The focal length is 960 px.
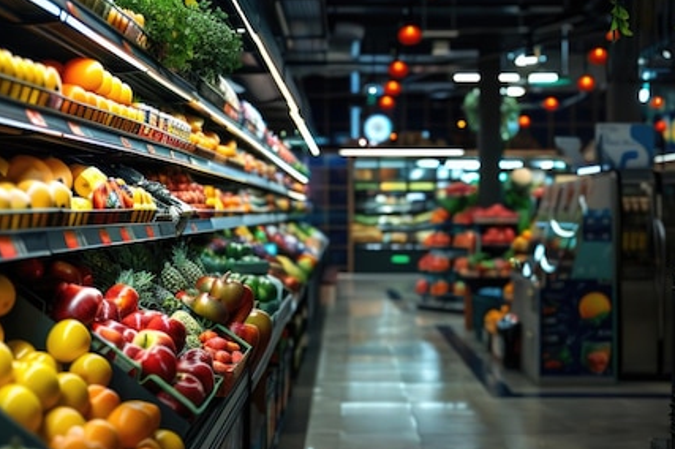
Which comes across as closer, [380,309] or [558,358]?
[558,358]

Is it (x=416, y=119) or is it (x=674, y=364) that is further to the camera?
(x=416, y=119)

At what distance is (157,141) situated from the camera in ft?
13.4

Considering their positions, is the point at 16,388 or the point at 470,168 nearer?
the point at 16,388

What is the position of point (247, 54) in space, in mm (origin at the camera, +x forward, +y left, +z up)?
(7012, 662, 1248)

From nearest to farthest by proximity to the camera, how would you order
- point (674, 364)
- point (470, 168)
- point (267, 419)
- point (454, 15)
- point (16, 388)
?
point (16, 388) < point (674, 364) < point (267, 419) < point (454, 15) < point (470, 168)

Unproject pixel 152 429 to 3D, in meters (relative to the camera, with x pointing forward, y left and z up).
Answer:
(2.44, 0.47, -0.52)

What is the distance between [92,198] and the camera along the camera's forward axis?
314 cm

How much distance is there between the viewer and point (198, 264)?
5426 mm

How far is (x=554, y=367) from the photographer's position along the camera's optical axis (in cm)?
858

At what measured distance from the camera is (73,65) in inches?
131

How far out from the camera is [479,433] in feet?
21.6

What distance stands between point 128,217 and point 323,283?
1337 cm

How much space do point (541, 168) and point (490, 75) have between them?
7.61 meters

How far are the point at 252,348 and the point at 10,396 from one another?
2093 millimetres

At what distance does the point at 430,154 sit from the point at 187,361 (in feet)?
49.2

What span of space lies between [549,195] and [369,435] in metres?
4.65

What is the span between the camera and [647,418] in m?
7.16

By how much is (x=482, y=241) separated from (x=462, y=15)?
422cm

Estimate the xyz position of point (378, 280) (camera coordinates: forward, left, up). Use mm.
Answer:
(21828, -931, -1270)

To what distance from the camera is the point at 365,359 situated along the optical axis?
10.0m

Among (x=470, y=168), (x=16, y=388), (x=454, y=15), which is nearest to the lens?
(x=16, y=388)

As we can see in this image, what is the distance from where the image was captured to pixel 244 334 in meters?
4.35
